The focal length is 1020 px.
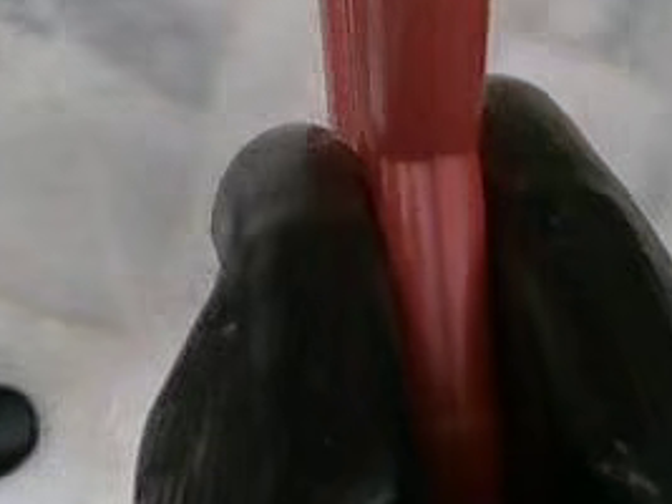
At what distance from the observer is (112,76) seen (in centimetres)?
73.6

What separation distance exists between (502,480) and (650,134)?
769 millimetres

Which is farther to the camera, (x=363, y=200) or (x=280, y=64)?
(x=280, y=64)

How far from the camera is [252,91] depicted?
74.6 cm

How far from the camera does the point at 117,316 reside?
70.9 centimetres

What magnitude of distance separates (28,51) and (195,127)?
133 mm

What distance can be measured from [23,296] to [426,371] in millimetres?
675

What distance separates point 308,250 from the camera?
70mm

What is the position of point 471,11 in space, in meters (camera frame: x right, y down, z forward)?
(0.009, -0.016, 0.067)

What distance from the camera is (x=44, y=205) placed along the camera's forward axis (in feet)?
2.348

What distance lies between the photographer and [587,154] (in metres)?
0.080

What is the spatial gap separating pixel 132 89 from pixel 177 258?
12.9cm

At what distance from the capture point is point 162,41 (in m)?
0.745

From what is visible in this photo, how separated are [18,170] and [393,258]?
2.260 ft

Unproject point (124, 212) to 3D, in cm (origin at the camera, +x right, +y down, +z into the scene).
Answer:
(-15.0, -2.9, 72.1)

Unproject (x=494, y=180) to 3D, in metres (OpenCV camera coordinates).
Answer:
(0.012, -0.005, 0.075)

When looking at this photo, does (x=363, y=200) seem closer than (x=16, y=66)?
Yes

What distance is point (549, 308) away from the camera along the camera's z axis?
6.4 cm

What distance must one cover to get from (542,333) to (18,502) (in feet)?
2.231

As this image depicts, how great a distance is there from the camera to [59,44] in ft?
2.415
